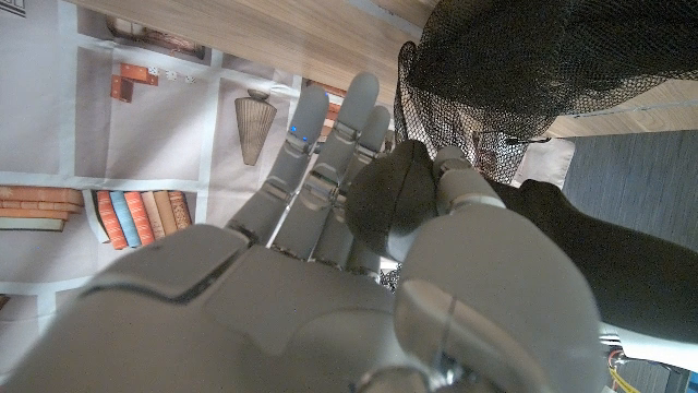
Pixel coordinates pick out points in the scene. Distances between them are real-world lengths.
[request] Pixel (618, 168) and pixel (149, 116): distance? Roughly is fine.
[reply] Just about 82 inches.
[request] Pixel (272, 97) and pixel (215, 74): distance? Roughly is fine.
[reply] Just about 4 inches.
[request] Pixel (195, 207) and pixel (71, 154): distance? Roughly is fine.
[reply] Just about 7 inches.
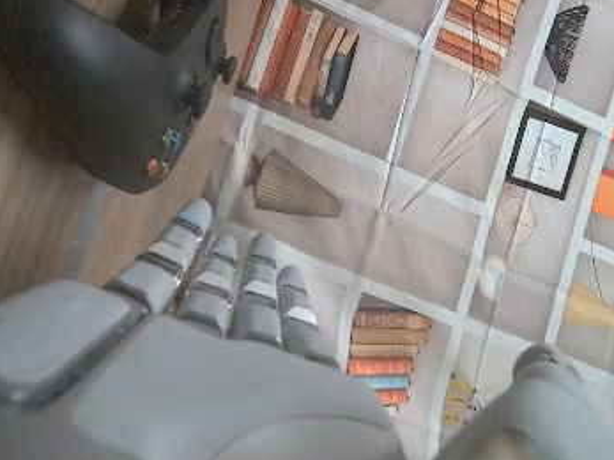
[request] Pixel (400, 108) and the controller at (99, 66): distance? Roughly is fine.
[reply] Just about 19 inches.
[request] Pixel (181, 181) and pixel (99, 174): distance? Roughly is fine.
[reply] Just about 9 inches.
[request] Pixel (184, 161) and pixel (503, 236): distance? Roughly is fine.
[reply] Just about 17 inches.
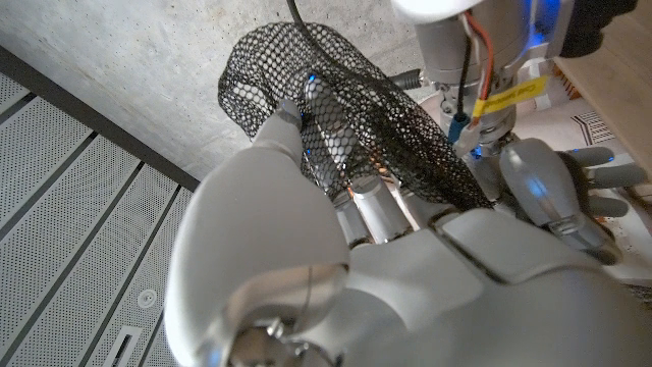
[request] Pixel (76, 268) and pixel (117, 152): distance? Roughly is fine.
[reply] Just about 18 inches.
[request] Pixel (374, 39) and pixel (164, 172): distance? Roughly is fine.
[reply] Just about 46 inches.
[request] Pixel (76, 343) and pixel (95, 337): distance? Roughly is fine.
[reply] Just about 2 inches.
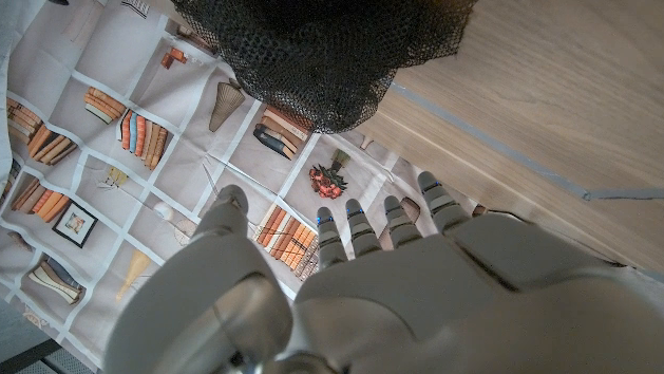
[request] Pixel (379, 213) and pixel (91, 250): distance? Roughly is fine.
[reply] Just about 31 inches.
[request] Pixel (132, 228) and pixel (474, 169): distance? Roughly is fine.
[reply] Just about 32 inches.
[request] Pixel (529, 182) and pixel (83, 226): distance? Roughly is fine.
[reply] Just about 40 inches.
